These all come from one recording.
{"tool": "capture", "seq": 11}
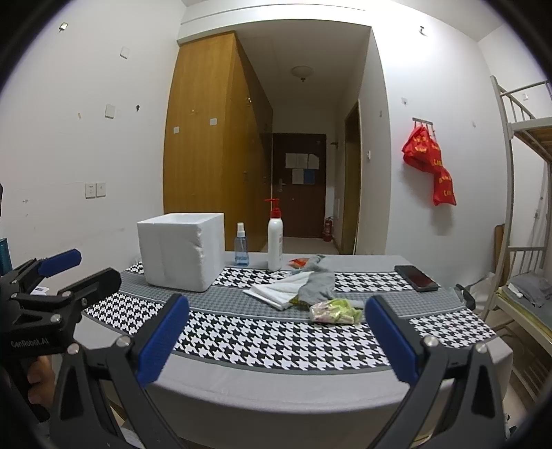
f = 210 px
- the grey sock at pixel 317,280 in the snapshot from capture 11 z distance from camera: 17.4 inches.
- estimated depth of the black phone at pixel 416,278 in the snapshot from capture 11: 18.8 inches.
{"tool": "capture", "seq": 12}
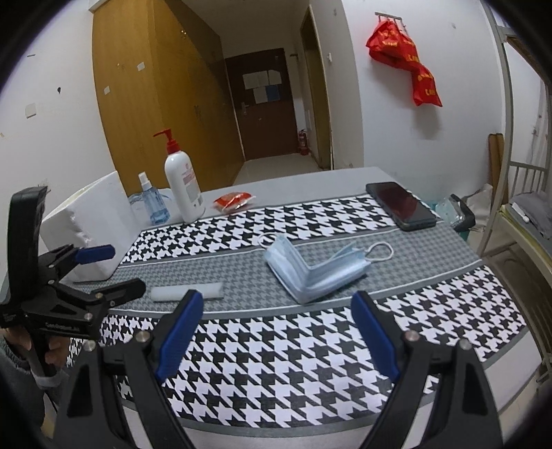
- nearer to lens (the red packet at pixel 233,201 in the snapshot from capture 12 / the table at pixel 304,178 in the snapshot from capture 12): The red packet.
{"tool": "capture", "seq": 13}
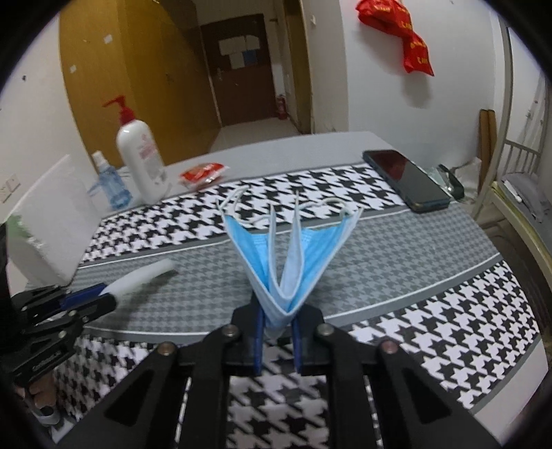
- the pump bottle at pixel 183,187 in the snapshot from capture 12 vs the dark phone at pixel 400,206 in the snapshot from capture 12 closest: The dark phone.
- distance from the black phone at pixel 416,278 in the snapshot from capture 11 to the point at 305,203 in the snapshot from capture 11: 144.0 inches.
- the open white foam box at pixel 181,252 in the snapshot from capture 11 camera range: 17.0 inches.
